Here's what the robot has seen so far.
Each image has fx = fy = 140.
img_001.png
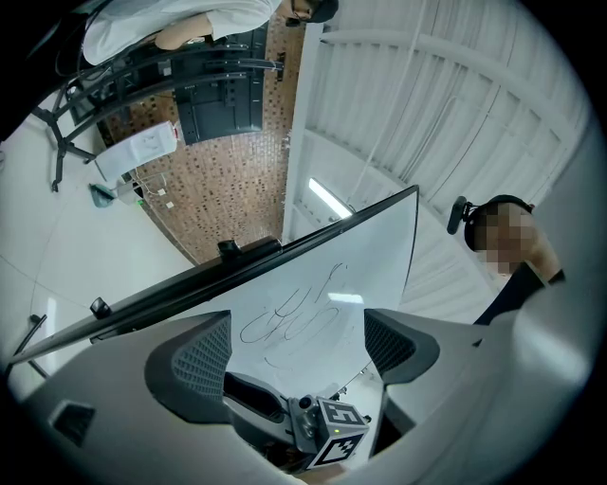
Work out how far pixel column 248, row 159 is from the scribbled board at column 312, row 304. 2341 mm
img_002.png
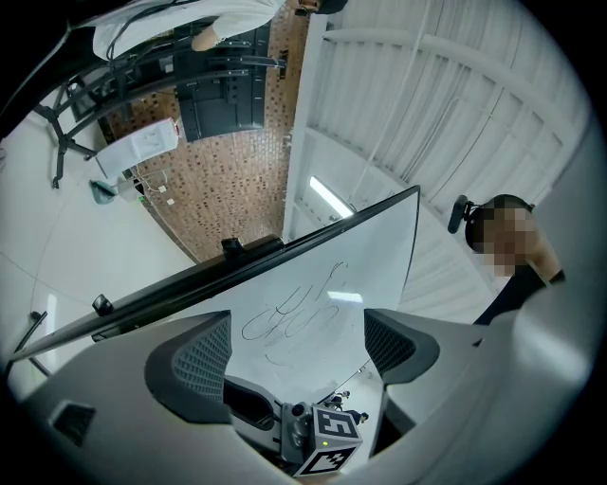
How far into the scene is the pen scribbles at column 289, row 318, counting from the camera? 231 mm
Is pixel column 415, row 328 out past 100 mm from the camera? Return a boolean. False
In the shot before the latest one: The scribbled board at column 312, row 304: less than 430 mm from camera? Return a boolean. True
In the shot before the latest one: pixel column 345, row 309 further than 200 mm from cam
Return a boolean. True
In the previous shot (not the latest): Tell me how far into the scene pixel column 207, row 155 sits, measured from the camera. 1541 mm
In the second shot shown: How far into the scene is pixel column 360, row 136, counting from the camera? 1566 mm
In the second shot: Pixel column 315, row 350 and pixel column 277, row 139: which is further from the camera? Pixel column 277, row 139
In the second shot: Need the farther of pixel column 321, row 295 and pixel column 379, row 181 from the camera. Pixel column 379, row 181
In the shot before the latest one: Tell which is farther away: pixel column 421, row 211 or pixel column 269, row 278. Pixel column 421, row 211
